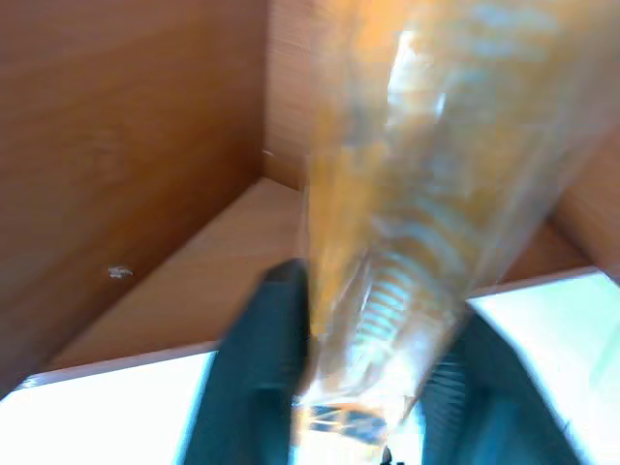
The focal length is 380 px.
| Euclidean the surface at column 446, row 387–the surface at column 506, row 340 | 14 millimetres |
| camera range to the surface at column 460, row 344 | 63 millimetres |
| the surface at column 318, row 373 distance from viewpoint | 74 millimetres |
| the surface at column 491, row 348 to the surface at column 318, row 373 straight line | 32 millimetres |
| straight-line distance the surface at column 356, row 329 to the surface at column 388, row 360 | 8 millimetres |
